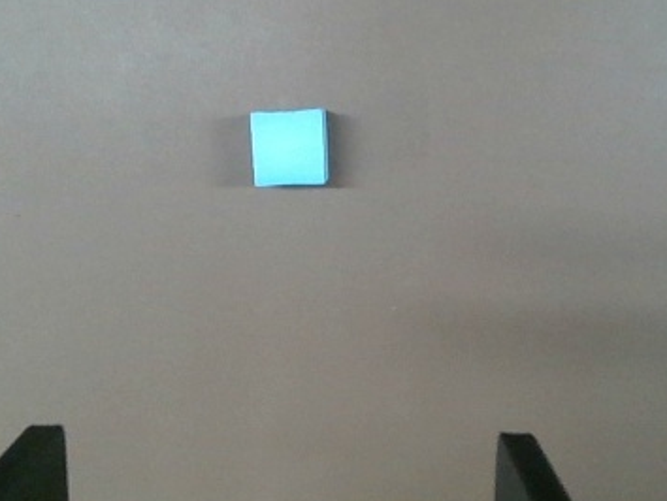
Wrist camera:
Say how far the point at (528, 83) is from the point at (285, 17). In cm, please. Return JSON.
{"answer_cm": 22.4}
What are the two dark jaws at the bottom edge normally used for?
Gripping objects
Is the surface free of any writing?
Yes
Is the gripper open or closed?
Open
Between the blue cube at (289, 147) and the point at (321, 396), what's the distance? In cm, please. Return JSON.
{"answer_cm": 24.3}
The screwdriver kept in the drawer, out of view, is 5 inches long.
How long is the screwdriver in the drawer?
The screwdriver is 5 inches long.
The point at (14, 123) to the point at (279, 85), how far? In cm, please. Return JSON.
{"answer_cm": 24.6}
